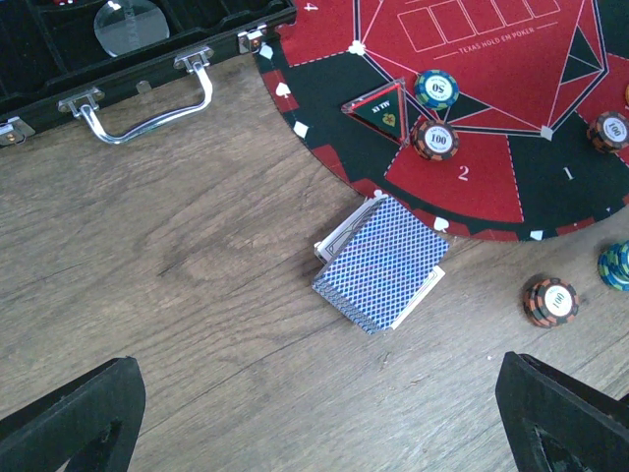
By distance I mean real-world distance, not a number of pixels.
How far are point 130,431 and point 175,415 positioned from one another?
8.73 inches

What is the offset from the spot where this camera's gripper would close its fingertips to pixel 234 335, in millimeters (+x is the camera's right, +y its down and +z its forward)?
(-67, 41, 209)

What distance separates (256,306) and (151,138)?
0.169 metres

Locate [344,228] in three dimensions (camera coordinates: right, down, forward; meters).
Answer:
(0.021, -0.009, 0.314)

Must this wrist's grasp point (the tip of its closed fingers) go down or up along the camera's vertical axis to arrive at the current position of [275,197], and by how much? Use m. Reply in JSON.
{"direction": "up", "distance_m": 0.071}

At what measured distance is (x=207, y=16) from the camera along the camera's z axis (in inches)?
13.59

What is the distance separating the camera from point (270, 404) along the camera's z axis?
0.297 meters

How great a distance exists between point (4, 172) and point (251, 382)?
25.9 cm

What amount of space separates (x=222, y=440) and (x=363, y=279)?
0.160m

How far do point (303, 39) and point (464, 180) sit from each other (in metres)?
0.203

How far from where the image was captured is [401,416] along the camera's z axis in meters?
0.308

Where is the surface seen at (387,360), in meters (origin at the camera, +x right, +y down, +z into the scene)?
(0.057, 0.099, 0.316)

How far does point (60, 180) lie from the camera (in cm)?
31.1

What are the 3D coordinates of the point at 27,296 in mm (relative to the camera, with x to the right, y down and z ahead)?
(-221, 43, 289)

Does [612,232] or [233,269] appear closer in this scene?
[233,269]

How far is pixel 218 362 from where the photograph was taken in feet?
0.978

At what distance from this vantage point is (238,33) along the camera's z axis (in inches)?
12.73

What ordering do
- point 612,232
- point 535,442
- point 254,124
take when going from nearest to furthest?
point 535,442, point 254,124, point 612,232

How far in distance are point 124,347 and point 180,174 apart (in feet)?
0.475

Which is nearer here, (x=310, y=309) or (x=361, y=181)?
(x=310, y=309)

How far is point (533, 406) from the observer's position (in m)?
0.079

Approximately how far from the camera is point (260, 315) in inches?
12.21

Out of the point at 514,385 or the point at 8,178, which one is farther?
the point at 8,178

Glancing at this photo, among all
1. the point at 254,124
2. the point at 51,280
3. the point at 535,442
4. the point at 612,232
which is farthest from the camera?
the point at 612,232

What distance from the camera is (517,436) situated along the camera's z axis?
85mm

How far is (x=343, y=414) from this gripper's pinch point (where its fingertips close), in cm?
23.3

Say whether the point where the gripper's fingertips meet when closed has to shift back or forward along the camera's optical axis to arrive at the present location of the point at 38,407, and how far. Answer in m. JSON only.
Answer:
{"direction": "back", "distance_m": 0.028}
